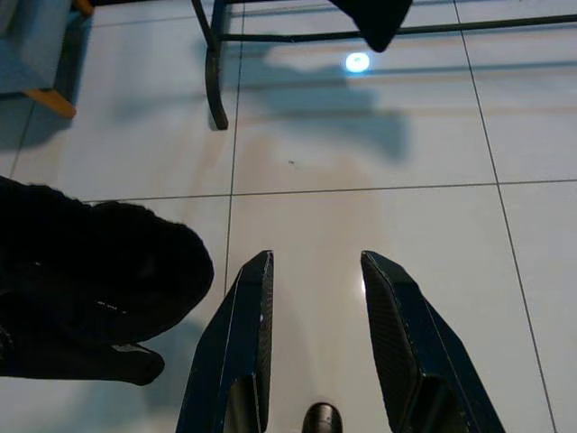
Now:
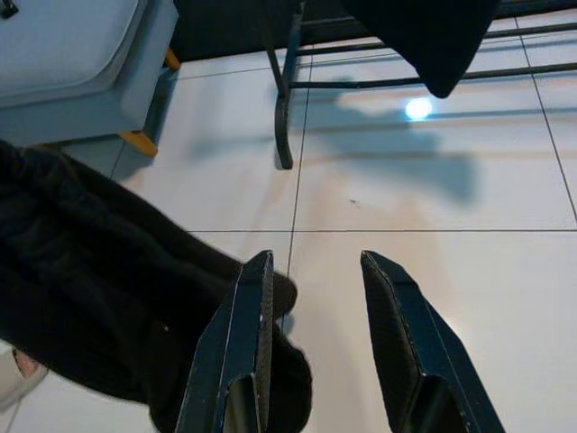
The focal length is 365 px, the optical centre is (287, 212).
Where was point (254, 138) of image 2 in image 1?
[185, 96]
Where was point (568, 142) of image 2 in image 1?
[490, 100]
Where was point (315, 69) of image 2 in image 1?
[247, 18]
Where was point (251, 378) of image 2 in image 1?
on the gripper
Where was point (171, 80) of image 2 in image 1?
[84, 28]
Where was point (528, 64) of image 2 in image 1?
[458, 20]
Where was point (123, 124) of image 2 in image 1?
[28, 80]
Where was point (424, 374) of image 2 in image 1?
on the gripper
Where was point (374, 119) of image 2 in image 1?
[310, 75]
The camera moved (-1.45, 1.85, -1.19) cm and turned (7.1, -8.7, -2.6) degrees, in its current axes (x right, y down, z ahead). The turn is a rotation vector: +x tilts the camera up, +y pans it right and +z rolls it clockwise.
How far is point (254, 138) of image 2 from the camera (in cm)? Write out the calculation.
Match in image 1: (185, 96)
Lens distortion: small
Without the rotation = (185, 96) rotated by (-7.1, 8.7, 2.6) degrees = (249, 144)
Disparity in y = 144 - 138 = 6 px, too small to triangulate
Depth by eye ~ 103.0 cm
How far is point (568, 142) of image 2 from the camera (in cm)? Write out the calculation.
Match in image 1: (490, 100)
Lens distortion: small
Without the rotation = (490, 100) rotated by (-7.1, 8.7, 2.6) degrees = (567, 150)
Disparity in y = 150 - 142 = 8 px, too small to triangulate
Depth by eye ~ 81.3 cm
